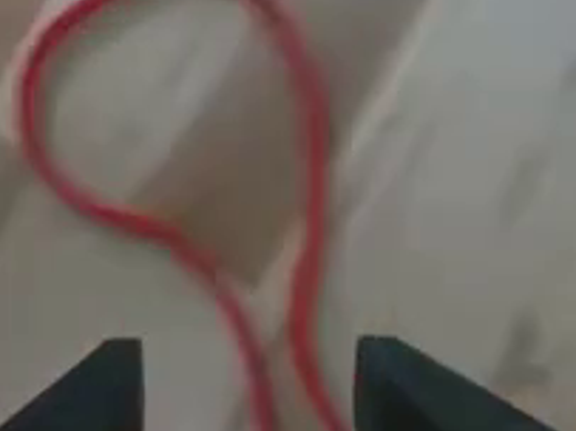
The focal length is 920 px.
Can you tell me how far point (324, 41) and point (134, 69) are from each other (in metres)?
0.03

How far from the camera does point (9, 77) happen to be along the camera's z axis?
0.385 ft

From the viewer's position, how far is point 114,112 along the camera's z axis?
4.73 inches

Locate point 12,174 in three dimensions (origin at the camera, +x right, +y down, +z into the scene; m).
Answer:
(-0.036, -0.005, 0.118)

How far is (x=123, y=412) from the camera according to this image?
0.275ft

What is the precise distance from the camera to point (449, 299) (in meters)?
0.13

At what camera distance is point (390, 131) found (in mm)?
128

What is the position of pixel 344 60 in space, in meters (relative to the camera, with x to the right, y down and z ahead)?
(0.007, -0.021, 0.126)

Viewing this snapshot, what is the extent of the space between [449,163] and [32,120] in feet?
0.19

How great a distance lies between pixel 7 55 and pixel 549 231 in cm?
7.8

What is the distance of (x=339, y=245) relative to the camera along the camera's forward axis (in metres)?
0.13

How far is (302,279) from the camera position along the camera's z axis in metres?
0.13

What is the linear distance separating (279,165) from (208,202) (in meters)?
0.01

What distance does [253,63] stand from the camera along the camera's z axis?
12.4 cm

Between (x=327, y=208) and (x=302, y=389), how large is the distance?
0.98 inches

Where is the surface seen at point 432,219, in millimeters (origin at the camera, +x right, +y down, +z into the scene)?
(19, 1, 129)

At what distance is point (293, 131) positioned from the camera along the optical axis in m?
0.12
